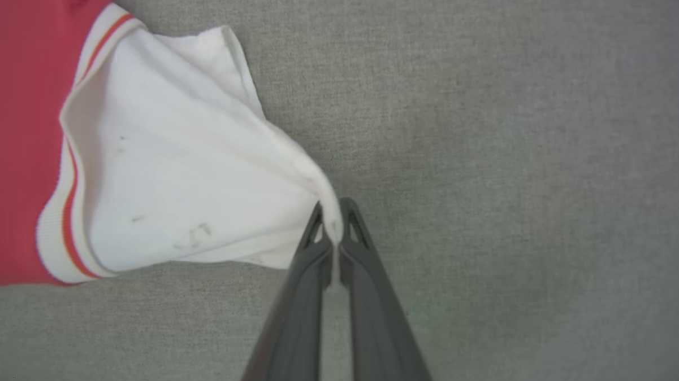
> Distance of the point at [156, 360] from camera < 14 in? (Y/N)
Y.
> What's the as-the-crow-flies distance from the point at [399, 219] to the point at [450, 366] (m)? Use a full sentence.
The actual distance between the point at [399, 219] and the point at [450, 366] is close to 0.084 m.
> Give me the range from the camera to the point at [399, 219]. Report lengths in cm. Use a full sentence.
The point at [399, 219] lies at roughly 14.0 cm from the camera.
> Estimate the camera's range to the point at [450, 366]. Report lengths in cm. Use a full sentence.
The point at [450, 366] sits 14.5 cm from the camera.
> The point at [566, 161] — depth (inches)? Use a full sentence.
The distance between the lens and the point at [566, 161] is 5.6 in.
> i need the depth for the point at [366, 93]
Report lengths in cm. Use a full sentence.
Seen from the camera, the point at [366, 93] lies at a depth of 13.6 cm.
